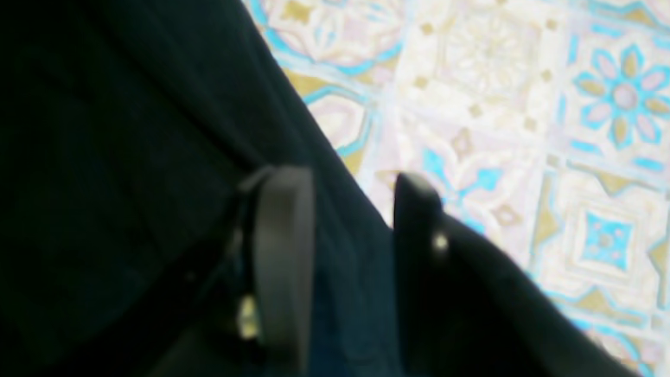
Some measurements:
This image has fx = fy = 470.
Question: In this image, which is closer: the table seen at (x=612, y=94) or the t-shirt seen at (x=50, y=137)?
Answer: The t-shirt

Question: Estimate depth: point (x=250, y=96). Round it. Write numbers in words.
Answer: Twenty-three centimetres

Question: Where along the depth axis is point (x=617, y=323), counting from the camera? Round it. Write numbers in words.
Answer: Twenty-four centimetres

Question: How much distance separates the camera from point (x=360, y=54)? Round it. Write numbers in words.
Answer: Twenty-five centimetres

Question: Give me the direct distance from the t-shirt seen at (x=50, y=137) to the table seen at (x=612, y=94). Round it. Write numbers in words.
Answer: Twenty-nine centimetres

